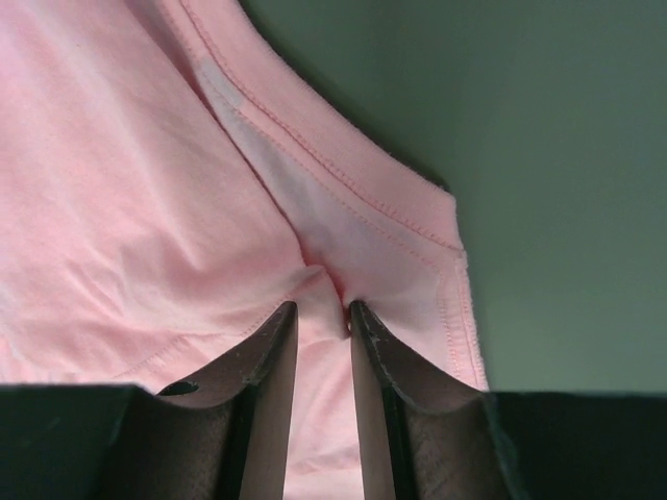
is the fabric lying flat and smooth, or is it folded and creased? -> it's folded over and creased.
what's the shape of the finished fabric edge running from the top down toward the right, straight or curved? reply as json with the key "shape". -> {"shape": "curved"}
how far is point column 144, row 207 from point column 591, row 174 in real life -> I'd say 14.3 centimetres.
Estimate the true distance between the t-shirt at column 125, row 188 and point column 131, row 335. -> Looks like 7.2 centimetres.
What depth would a depth sensor at the camera report for point column 250, row 321? -> Estimated at 15.4 centimetres.
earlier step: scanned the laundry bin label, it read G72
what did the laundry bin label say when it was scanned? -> G72
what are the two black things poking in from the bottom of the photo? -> the gripper's fingers
